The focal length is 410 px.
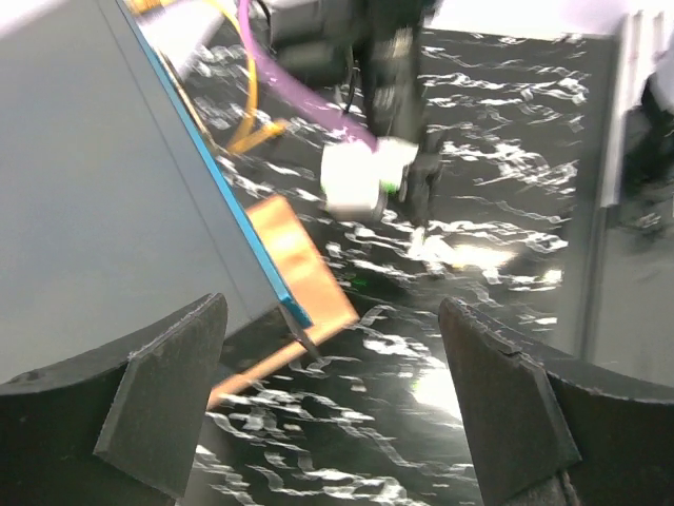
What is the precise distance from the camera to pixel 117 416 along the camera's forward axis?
7.4 centimetres

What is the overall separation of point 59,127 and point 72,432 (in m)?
0.31

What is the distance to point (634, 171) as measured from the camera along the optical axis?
53.9cm

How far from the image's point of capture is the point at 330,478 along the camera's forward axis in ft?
1.50

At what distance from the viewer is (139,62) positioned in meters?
0.32

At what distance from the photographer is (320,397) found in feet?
1.62

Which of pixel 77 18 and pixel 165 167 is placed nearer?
pixel 165 167

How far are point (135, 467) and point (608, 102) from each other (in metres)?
0.74

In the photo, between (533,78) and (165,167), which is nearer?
(165,167)

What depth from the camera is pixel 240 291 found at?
0.635ft

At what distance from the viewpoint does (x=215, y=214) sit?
221 mm

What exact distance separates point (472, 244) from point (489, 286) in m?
0.06

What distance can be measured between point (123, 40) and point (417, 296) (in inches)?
16.16

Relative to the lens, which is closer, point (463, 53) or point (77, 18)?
point (77, 18)

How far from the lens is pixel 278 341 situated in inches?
8.11

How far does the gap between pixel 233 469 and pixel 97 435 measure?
0.47 meters

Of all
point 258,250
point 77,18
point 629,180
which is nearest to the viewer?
point 258,250

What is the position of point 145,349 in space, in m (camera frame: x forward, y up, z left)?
(0.087, -0.020, 0.041)

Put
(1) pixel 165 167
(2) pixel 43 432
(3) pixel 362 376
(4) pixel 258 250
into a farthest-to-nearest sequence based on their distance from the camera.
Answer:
(3) pixel 362 376 → (1) pixel 165 167 → (4) pixel 258 250 → (2) pixel 43 432

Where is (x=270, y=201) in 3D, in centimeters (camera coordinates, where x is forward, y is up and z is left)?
(61.5, 8.2, 10.2)

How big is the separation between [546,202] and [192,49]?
710mm

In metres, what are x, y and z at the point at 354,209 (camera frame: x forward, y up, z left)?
(0.302, 0.035, -0.012)

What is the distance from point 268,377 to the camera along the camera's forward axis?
0.52 meters
